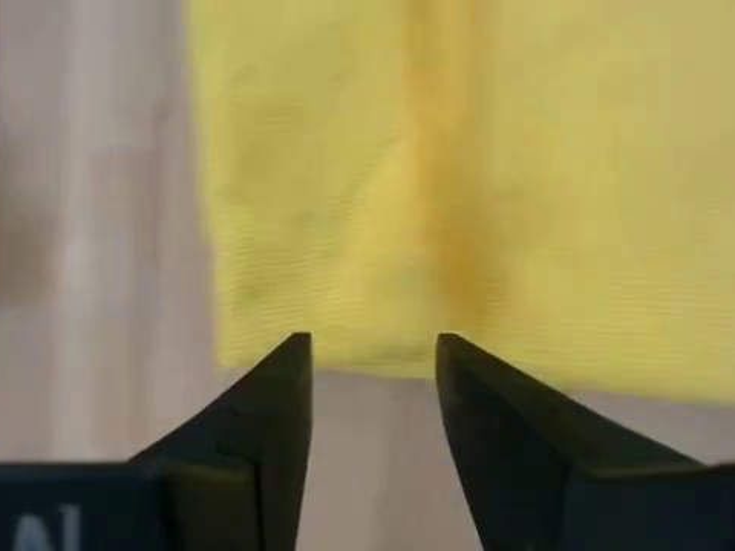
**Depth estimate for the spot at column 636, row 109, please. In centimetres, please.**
Estimated at 14.1 centimetres.

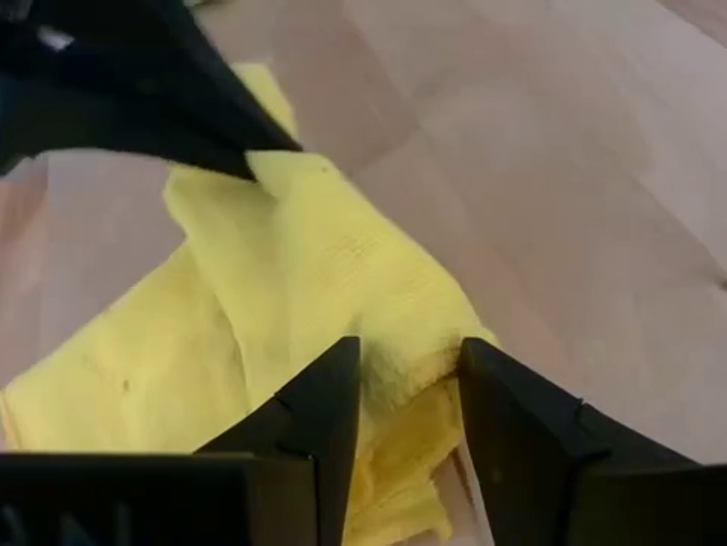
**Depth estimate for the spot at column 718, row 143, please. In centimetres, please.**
Estimated at 14.6 centimetres.

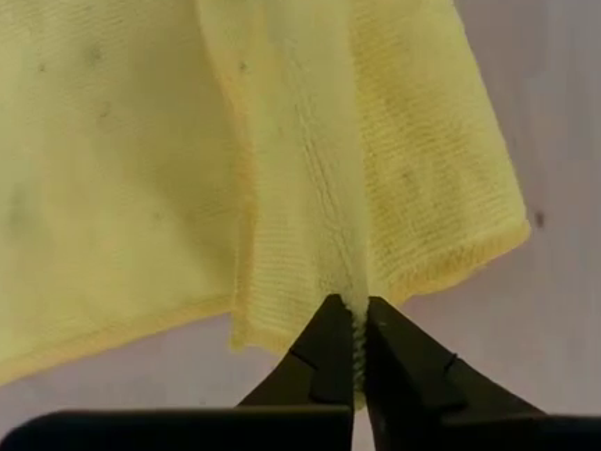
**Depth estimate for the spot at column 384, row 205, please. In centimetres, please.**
Estimated at 12.3 centimetres.

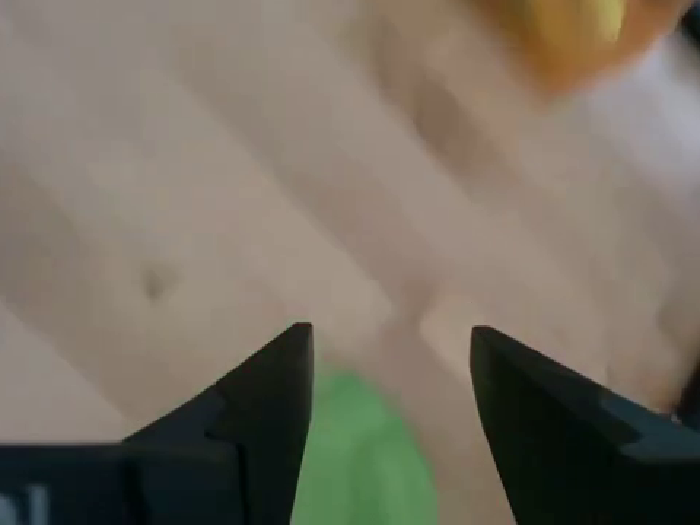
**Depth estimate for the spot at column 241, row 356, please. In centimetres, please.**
Estimated at 25.7 centimetres.

